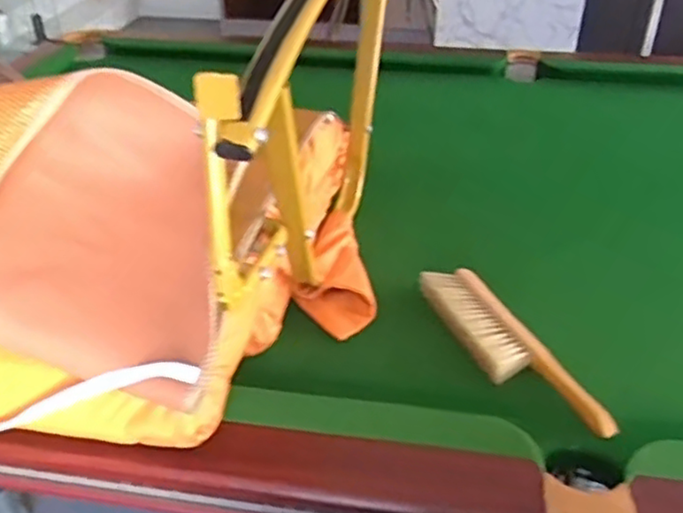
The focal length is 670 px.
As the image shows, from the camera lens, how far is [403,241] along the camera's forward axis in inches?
56.57

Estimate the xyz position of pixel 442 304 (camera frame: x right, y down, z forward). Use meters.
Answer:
(0.156, 0.074, 1.031)

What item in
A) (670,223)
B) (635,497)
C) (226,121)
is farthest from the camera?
(670,223)

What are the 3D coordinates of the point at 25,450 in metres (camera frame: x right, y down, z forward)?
(-0.384, 0.236, 0.813)

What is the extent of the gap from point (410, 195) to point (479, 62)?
582 mm

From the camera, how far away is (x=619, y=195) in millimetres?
1437

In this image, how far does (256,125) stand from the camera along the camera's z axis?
2.114 feet

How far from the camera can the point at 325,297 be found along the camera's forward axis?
1033 mm

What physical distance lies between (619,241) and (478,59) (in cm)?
69.5

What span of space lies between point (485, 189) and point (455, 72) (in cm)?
48.8

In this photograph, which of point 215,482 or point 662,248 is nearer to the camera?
point 215,482

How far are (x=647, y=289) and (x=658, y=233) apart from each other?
4.78 inches

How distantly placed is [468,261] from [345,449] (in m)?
0.748

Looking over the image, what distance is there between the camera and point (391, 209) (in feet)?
4.761

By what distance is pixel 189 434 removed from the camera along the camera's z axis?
72.3 cm

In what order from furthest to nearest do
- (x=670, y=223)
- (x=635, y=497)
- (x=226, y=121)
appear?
(x=670, y=223) > (x=635, y=497) > (x=226, y=121)

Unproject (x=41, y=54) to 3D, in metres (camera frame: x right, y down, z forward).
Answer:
(-0.879, -0.591, 1.960)

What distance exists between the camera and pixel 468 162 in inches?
59.14

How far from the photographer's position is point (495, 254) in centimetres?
148.1

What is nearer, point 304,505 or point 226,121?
point 226,121

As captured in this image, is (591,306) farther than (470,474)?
Yes

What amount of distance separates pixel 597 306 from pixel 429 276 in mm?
576

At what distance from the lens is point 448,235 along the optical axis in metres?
1.460
